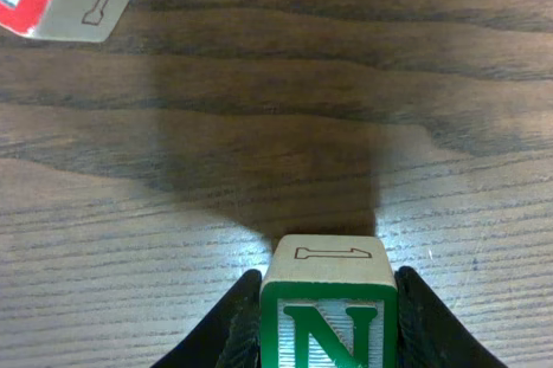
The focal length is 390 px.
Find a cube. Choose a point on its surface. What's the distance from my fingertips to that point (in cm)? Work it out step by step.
Where the fingertips would meet: pixel (317, 291), depth ≈ 9.5 cm
Cube: pixel (327, 289), depth ≈ 7.7 cm
Forward = object depth − fingertip depth = 7.7 − 9.5 = -1.8 cm
Right of the fingertips ≈ 0.2 cm
Down from the fingertips ≈ -0.7 cm
Total distance = √(forward² + right² + down²) = √((-1.8)² + 0.2² + (-0.7)²) = 1.9 cm
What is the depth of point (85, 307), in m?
0.114
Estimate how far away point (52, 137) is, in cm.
10.0
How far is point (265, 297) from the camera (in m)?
0.077
